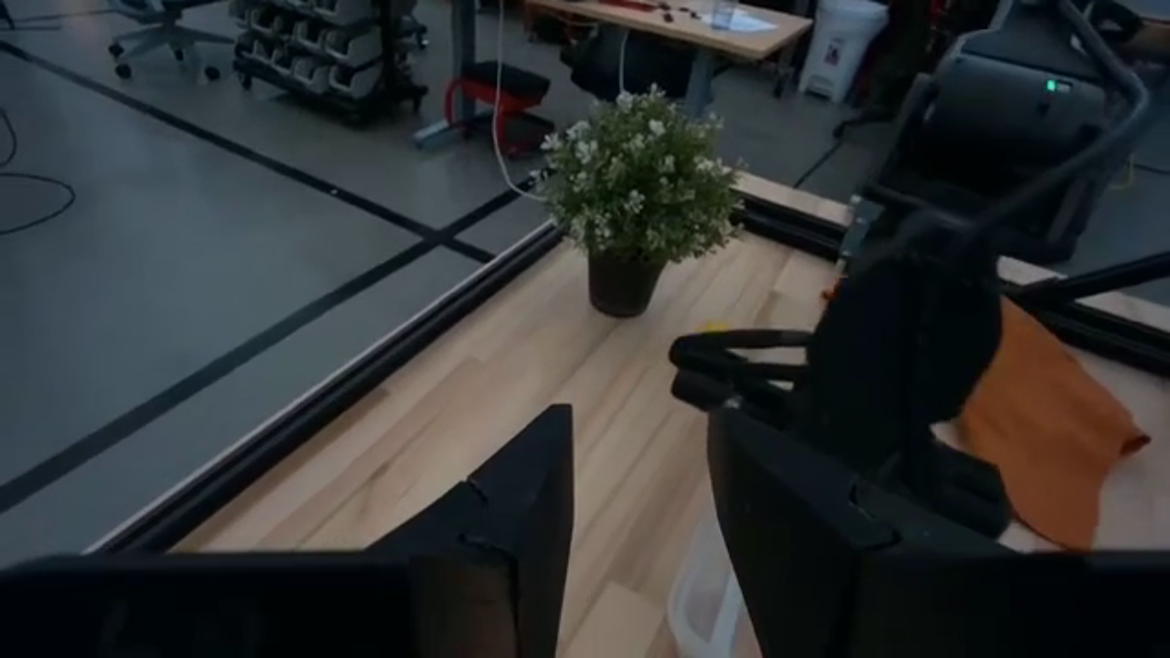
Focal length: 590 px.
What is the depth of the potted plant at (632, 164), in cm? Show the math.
Actual size ≈ 15.1 cm
Edge pixels: (604, 105), (677, 261)
Size in the image = √((677 − 604)² + (261 − 105)²) = 172 px
Distance from the camera = focal length × actual size / size in the image = 590 × 15.1 / 172 = 51.8 cm
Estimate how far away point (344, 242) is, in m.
2.259
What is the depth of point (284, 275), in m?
2.069
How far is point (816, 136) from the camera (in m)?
3.803
